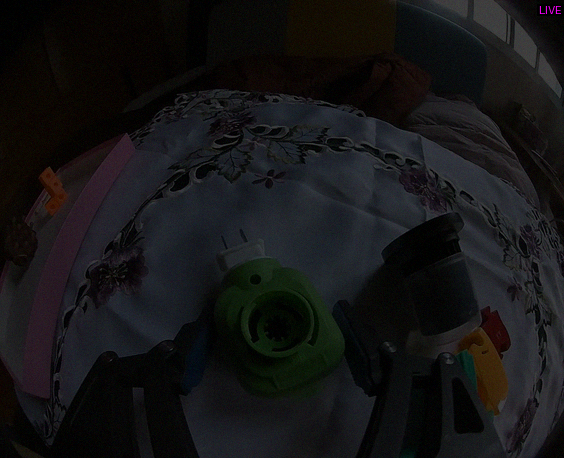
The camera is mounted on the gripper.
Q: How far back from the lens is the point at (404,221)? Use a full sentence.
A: The camera depth at the point at (404,221) is 15.0 cm.
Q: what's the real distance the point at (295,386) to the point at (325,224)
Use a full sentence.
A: As the crow flies, the point at (295,386) to the point at (325,224) is 10.5 cm.
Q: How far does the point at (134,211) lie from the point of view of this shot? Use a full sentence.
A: Looking through the camera, the point at (134,211) is about 16.2 cm away.
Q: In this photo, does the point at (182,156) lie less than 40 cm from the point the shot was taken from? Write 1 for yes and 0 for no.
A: 1
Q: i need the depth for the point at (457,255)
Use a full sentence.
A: The point at (457,255) lies at roughly 8.4 cm from the camera.
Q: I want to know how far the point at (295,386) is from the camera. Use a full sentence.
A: The camera is separated from the point at (295,386) by 6.6 cm.
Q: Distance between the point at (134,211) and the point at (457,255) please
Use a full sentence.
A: Measured point to point, the point at (134,211) and the point at (457,255) are 23.8 cm apart.
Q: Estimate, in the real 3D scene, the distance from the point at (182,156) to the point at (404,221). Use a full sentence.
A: The real-world distance between the point at (182,156) and the point at (404,221) is approximately 21.9 cm.
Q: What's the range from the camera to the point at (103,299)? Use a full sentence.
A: The point at (103,299) appears at a camera distance of 10.6 cm.
